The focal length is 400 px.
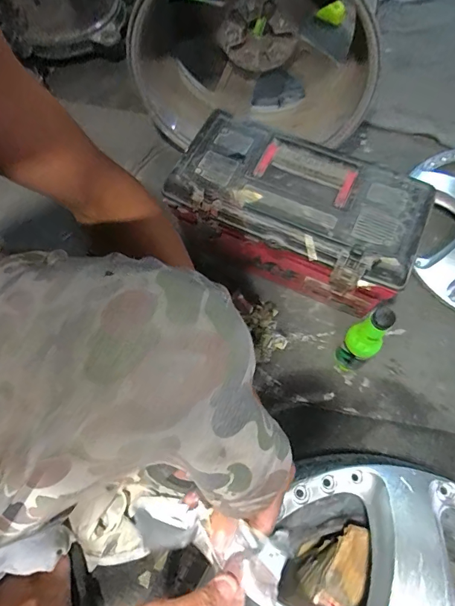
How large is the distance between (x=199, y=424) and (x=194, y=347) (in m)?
0.038

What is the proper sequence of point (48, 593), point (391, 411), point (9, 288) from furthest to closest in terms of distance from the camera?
1. point (391, 411)
2. point (48, 593)
3. point (9, 288)

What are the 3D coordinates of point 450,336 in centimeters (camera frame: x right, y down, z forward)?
(42.7, 6.4, 76.9)

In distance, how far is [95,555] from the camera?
1.974 ft

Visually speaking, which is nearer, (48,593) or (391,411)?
(48,593)

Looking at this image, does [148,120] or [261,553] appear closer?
[261,553]

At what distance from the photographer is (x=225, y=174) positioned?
2.152 ft

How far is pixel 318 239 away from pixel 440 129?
0.607m

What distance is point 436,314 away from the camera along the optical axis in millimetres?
779

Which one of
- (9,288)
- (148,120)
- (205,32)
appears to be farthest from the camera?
(148,120)

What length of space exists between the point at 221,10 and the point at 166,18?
110 millimetres

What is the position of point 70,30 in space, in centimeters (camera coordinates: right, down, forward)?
(-38.9, -67.5, 99.2)

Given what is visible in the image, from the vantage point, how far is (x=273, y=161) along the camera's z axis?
69.1 centimetres

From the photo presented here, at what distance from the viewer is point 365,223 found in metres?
0.617

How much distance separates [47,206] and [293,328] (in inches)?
21.80

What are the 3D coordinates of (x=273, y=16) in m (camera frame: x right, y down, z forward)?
(0.088, -0.549, 0.768)

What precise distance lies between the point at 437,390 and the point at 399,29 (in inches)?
41.55

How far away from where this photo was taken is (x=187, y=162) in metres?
0.666

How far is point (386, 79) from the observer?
3.091ft

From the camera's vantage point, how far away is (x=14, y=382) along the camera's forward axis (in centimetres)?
21.1

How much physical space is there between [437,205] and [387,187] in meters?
0.310

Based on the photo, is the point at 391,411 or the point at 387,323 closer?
the point at 387,323

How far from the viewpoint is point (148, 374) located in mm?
179
